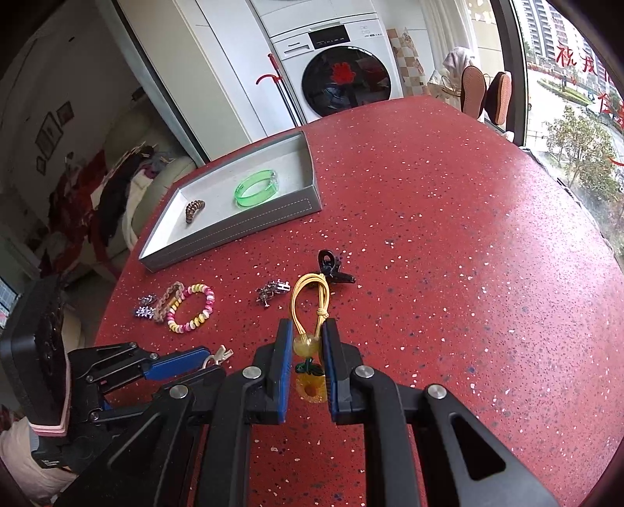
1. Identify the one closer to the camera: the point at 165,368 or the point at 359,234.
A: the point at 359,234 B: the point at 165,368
B
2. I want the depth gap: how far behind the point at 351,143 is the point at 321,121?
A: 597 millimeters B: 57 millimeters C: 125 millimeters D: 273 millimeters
C
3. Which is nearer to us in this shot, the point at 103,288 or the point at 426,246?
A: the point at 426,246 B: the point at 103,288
A
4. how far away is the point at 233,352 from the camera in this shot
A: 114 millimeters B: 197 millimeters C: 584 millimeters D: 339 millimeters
B
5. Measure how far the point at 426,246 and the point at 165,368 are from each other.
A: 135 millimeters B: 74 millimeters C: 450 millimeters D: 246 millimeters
D
